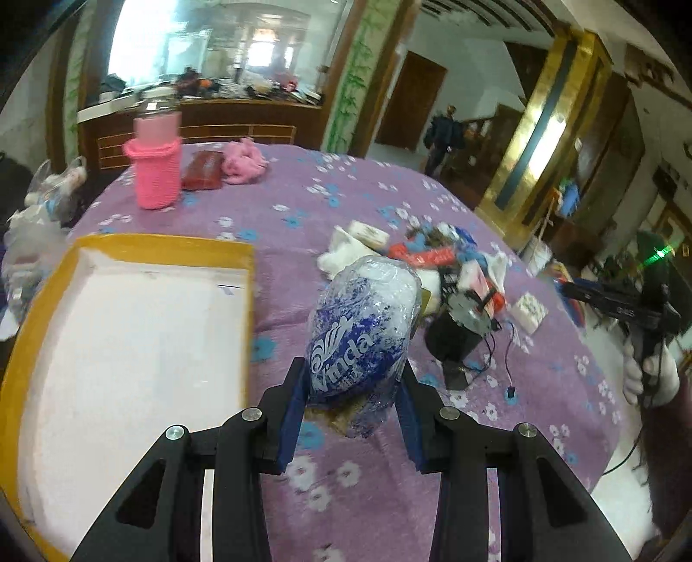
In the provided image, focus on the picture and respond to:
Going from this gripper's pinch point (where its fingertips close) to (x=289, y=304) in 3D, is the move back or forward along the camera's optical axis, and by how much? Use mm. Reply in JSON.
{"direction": "forward", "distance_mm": 135}

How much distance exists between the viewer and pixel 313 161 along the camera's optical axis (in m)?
0.573

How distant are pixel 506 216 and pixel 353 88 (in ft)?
5.357

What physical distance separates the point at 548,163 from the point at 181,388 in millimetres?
2292

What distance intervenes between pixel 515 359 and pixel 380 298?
1.011 feet

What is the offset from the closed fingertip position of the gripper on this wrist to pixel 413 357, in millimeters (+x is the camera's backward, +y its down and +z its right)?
(-132, 27, 66)

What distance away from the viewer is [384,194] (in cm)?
54.3

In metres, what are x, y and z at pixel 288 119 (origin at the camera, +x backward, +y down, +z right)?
(-0.943, -0.752, -0.256)

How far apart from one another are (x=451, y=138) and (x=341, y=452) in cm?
323.4

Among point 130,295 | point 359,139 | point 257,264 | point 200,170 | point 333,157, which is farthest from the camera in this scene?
point 359,139

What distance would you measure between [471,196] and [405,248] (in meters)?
2.819

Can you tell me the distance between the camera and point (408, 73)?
123.42 inches

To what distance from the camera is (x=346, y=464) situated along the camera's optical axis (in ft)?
0.567

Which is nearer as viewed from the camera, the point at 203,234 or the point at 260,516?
the point at 260,516

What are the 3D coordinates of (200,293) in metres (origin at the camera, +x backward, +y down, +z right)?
(-0.232, -0.002, -0.144)

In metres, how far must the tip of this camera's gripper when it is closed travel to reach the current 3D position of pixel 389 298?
0.056

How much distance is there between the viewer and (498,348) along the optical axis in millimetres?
304

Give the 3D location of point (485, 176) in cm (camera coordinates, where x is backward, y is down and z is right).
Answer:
(-275.8, -146.6, 167.7)

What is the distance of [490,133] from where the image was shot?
276.6 cm

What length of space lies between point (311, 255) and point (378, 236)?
0.280 feet

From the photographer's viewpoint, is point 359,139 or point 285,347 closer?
point 285,347

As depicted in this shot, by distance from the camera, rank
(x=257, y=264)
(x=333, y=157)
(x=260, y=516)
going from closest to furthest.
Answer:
(x=260, y=516), (x=257, y=264), (x=333, y=157)

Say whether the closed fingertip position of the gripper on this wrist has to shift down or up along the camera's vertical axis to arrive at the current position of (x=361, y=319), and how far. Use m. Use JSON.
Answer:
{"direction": "up", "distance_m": 0.027}

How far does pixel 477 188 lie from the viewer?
2667mm

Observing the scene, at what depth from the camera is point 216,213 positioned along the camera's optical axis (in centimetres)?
34.2

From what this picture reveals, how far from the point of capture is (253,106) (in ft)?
2.741

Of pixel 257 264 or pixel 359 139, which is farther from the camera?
pixel 359 139
